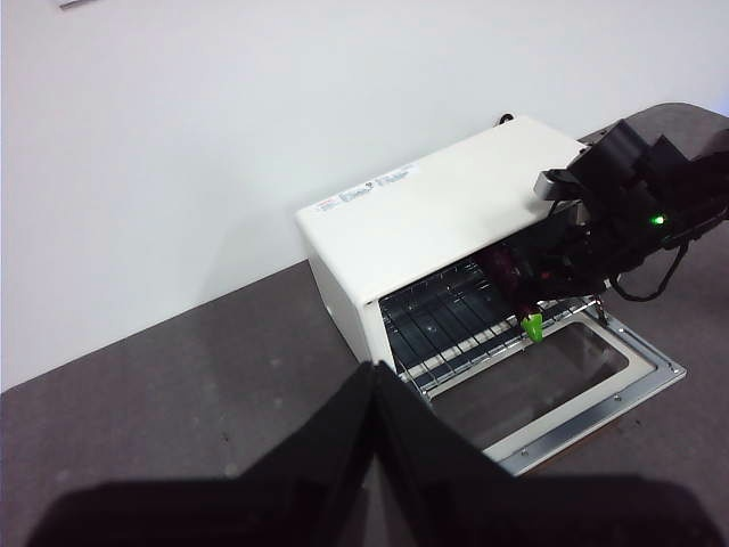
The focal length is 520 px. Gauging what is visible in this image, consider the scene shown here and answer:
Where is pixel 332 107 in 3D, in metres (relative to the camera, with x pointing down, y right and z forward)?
(-0.259, -0.064, 0.806)

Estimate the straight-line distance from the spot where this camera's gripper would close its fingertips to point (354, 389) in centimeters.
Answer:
1.4

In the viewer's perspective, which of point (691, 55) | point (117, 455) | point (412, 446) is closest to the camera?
point (412, 446)

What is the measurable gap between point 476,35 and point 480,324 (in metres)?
0.48

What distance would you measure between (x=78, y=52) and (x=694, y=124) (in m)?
1.05

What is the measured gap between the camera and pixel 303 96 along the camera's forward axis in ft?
2.55

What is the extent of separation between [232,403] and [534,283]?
43.4 cm

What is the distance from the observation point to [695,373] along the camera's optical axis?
2.017 feet

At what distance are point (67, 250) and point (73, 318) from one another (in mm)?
124

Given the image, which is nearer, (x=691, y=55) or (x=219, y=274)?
(x=219, y=274)

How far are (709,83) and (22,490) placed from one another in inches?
57.46

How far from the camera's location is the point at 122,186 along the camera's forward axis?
740mm

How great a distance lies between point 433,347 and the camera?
26.49 inches

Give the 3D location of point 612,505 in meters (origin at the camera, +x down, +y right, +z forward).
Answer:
(0.023, 0.024, 0.053)

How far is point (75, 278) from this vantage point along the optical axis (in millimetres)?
786

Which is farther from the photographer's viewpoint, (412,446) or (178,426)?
(178,426)

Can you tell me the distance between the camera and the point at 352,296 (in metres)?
0.53

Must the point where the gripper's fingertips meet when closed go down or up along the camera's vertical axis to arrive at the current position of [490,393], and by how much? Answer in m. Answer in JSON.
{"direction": "down", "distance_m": 0.120}

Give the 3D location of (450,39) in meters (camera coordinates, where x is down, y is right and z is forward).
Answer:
(-0.374, 0.123, 0.826)

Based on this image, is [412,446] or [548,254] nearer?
[412,446]

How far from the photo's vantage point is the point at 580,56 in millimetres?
949

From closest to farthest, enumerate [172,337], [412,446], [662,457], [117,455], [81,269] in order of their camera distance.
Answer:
[412,446]
[662,457]
[117,455]
[81,269]
[172,337]

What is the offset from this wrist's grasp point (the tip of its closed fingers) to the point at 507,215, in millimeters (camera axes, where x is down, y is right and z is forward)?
(-94, 148, 448)

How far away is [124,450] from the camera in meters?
0.69

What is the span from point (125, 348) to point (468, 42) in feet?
2.45

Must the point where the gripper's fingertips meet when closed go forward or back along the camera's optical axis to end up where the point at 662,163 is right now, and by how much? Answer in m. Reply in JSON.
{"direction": "forward", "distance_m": 0.303}

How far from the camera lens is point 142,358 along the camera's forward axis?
0.82 meters
